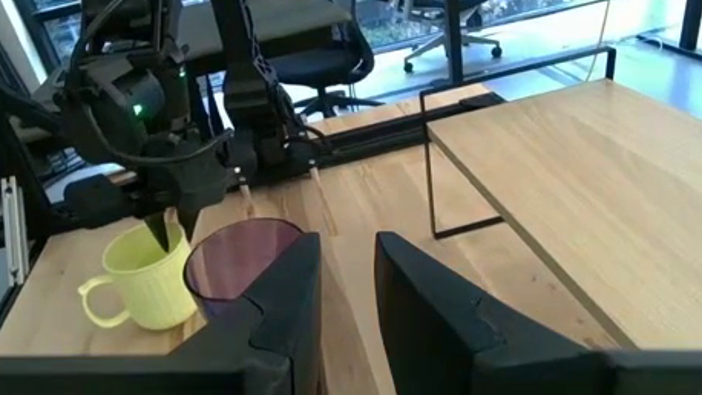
> Estimate the real-world distance between the mug at (146, 280) and the spot at (465, 66). Reply in plain English.
The distance of the mug at (146, 280) from the spot at (465, 66) is about 3.16 m.
> Estimate the real-world distance between the spot at (393, 69) and the spot at (371, 0). Reply in plain English.
The distance of the spot at (393, 69) from the spot at (371, 0) is about 0.51 m.
> Estimate the real-world distance between the spot at (368, 48) and the spot at (518, 265). Reply in plain English.
The distance of the spot at (368, 48) from the spot at (518, 265) is about 2.25 m.
> Estimate the real-world distance between the spot at (529, 132) and the spot at (644, 394). Reply in plain English.
The distance of the spot at (529, 132) from the spot at (644, 394) is about 0.45 m.
